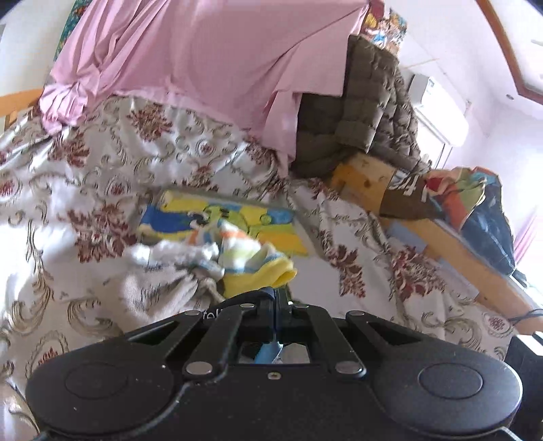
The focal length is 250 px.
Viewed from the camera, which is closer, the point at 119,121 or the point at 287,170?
the point at 119,121

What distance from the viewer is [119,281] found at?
0.223m

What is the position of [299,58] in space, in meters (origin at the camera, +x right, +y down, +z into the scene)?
(0.095, -0.677, 0.804)

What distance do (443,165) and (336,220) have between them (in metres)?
1.944

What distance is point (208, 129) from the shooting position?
0.714 m

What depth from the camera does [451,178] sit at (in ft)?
1.705

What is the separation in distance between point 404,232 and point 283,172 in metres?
0.431

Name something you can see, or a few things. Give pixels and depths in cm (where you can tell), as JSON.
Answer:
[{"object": "flat blue-and-yellow picture book", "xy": [217, 220]}, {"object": "bed", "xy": [176, 159], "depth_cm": 60.1}]

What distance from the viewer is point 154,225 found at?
42.1 centimetres

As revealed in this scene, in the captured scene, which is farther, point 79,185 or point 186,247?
point 79,185

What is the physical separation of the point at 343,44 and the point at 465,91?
1.722 m

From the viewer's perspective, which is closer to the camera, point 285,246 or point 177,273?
point 177,273

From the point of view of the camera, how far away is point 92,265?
29.0 cm

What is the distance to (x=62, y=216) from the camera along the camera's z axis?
0.970ft

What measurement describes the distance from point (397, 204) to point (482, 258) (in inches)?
10.78

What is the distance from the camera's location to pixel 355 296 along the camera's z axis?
0.454 metres

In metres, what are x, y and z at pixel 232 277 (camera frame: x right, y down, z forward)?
(-0.051, 0.054, 0.303)

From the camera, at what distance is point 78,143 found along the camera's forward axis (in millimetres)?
459
